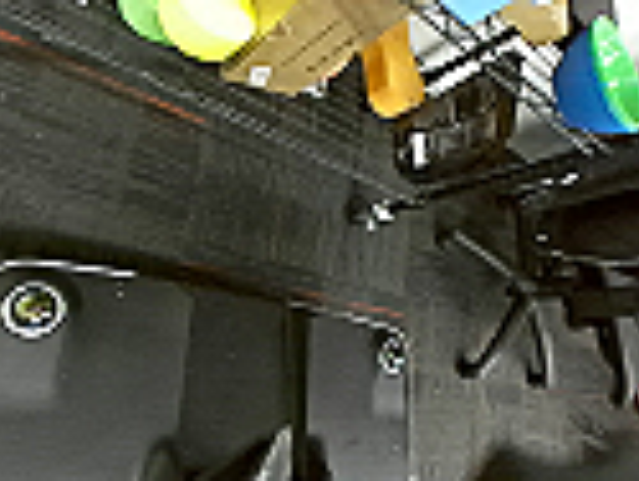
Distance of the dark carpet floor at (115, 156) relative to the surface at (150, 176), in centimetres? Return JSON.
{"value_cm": 6.9}
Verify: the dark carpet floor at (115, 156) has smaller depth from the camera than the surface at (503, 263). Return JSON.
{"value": true}
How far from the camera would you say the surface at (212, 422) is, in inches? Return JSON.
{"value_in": 24.0}
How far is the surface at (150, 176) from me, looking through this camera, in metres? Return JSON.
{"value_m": 0.887}
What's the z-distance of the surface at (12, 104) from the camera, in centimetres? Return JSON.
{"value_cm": 76.8}
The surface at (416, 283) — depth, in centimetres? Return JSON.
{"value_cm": 130.3}
